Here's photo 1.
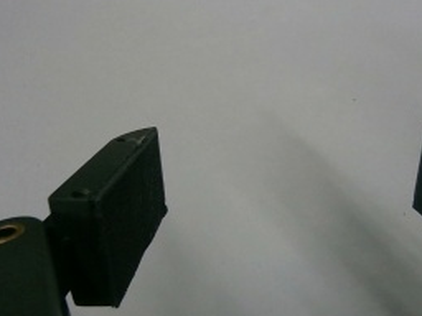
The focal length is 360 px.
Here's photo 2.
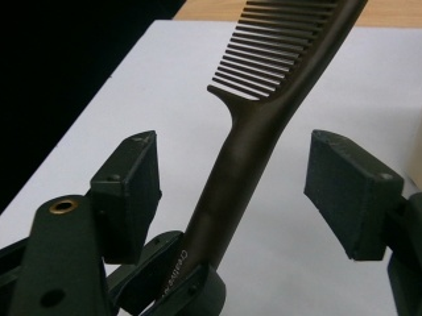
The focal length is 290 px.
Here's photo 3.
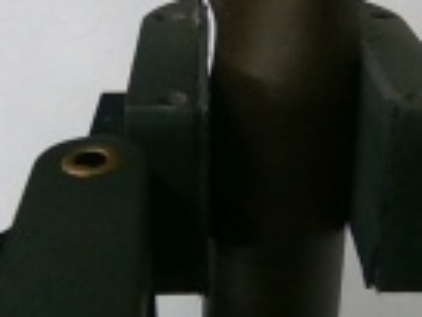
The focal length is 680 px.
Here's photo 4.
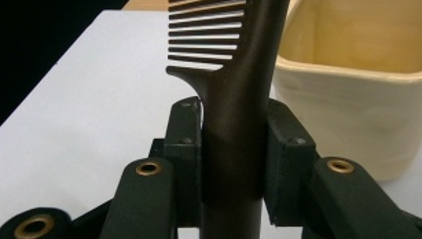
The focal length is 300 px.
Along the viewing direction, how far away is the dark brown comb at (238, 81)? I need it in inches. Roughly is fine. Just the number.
3
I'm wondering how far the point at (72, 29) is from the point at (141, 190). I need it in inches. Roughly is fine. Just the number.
47
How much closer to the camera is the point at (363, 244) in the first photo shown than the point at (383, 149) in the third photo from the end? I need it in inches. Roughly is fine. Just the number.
4
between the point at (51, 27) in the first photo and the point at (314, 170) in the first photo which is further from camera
point at (51, 27) in the first photo
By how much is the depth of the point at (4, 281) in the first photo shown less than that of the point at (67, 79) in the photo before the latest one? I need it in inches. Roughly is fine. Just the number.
9
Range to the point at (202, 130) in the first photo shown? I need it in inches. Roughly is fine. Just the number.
7
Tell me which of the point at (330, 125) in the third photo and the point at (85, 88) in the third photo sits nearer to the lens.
point at (330, 125) in the third photo
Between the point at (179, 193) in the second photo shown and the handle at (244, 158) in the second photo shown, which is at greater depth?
point at (179, 193) in the second photo shown
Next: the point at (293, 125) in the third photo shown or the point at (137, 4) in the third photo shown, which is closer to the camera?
point at (293, 125) in the third photo shown
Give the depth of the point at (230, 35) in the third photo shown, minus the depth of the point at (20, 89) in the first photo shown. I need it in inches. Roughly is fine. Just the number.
-6
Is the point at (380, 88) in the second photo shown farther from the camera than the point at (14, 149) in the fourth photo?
No.
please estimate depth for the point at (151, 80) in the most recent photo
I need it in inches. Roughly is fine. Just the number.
14
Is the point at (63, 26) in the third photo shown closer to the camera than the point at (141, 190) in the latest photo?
No.
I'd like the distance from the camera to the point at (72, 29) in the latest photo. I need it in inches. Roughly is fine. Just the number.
43
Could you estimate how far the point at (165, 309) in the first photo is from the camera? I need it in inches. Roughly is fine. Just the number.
6
